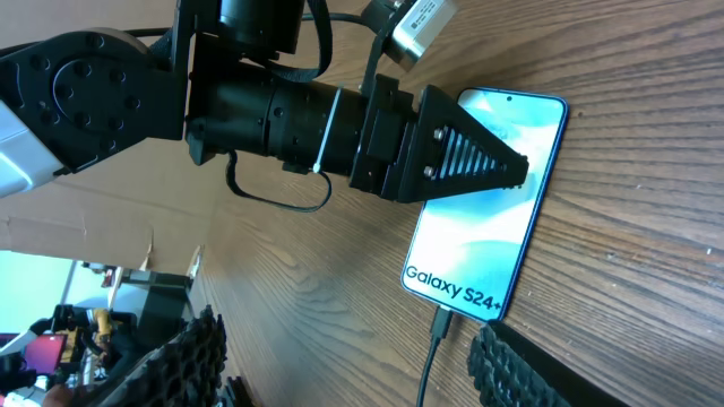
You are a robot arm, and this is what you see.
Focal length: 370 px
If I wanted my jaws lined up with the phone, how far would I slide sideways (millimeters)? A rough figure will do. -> It's 84 millimetres to the right.
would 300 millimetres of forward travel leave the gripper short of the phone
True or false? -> False
